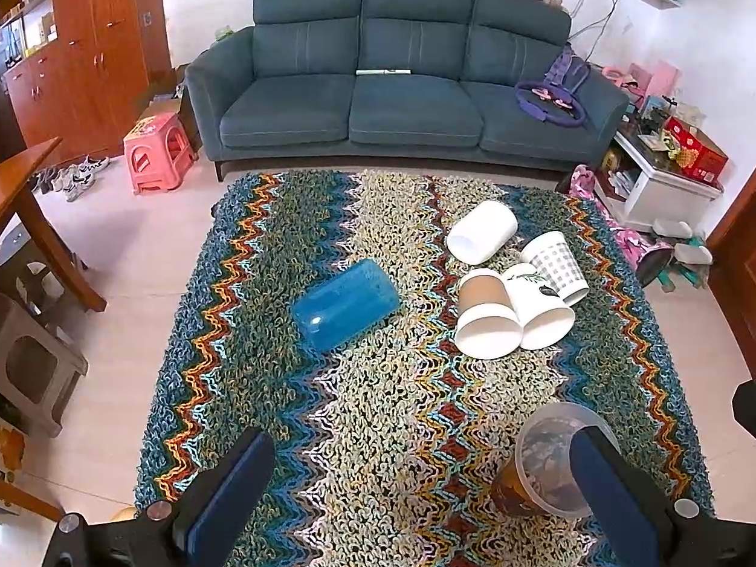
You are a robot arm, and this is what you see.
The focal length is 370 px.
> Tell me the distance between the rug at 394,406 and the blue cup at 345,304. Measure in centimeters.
It comes to 11.1 cm.
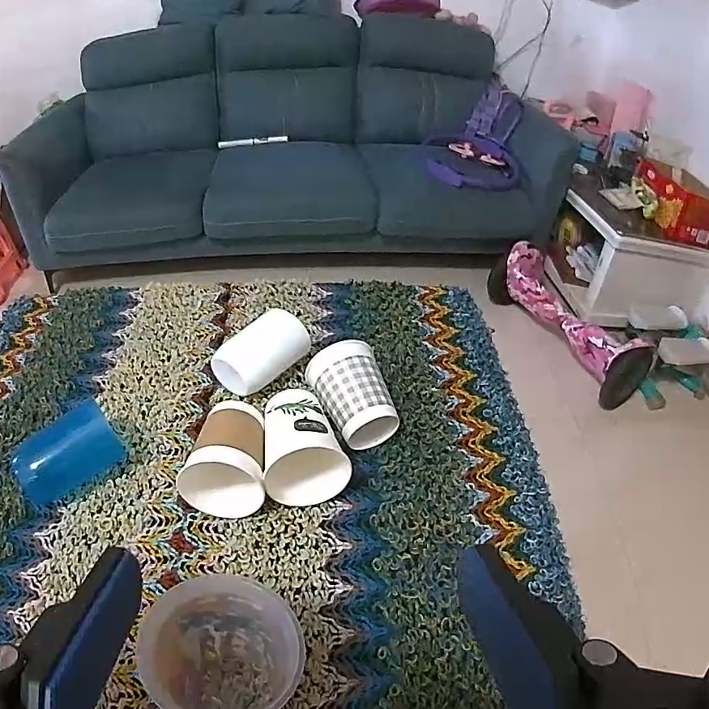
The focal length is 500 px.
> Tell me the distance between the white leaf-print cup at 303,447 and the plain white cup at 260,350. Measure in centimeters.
It comes to 14.4 cm.
